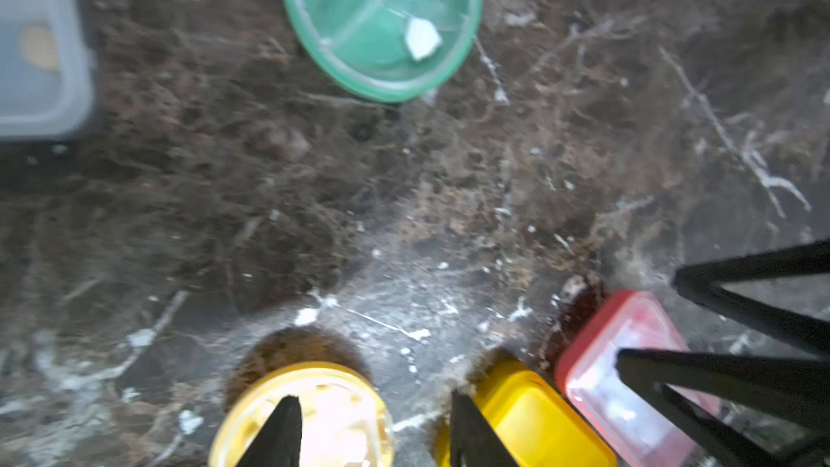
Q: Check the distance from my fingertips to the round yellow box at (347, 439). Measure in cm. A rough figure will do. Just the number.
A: 6
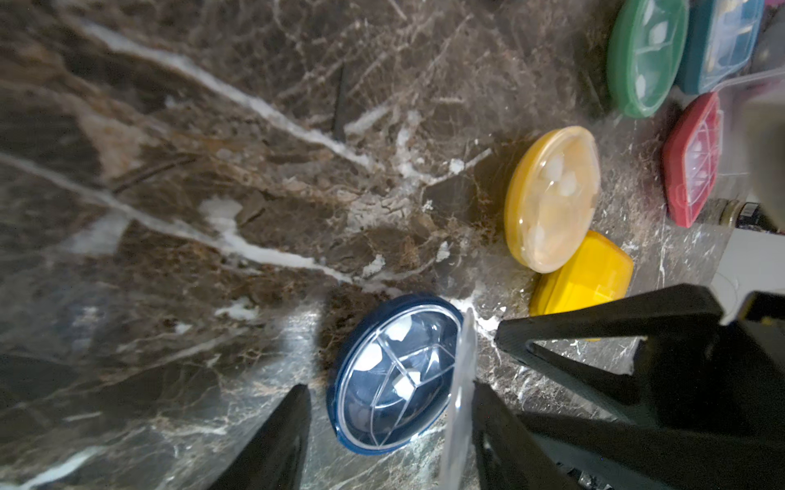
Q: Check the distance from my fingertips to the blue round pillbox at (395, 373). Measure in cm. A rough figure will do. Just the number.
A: 4
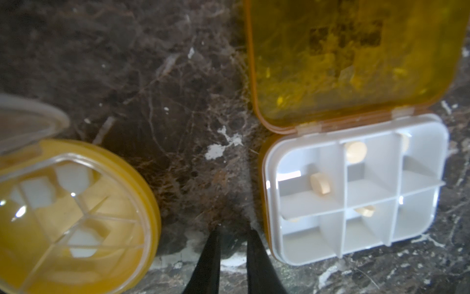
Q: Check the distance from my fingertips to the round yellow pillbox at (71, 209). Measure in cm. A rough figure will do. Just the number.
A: 8
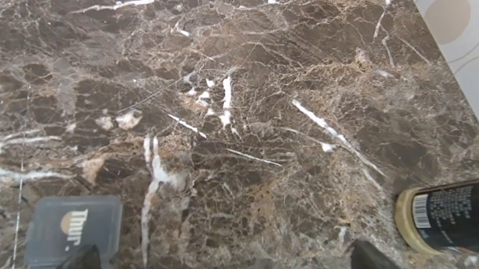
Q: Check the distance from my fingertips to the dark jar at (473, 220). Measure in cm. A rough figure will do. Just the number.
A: 13
